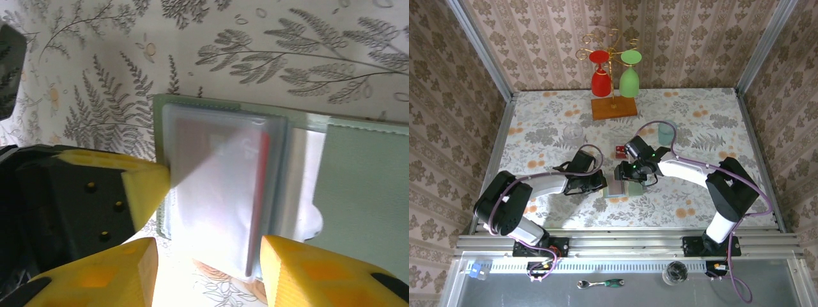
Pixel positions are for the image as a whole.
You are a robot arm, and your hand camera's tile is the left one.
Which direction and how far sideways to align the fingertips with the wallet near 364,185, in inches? Just about 2.6 in right.
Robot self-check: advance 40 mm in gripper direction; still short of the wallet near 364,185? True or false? False
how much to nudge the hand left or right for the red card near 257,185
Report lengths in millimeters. For the red card near 257,185: 25 mm right.
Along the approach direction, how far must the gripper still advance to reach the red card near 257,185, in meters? 0.037 m along the approach axis.
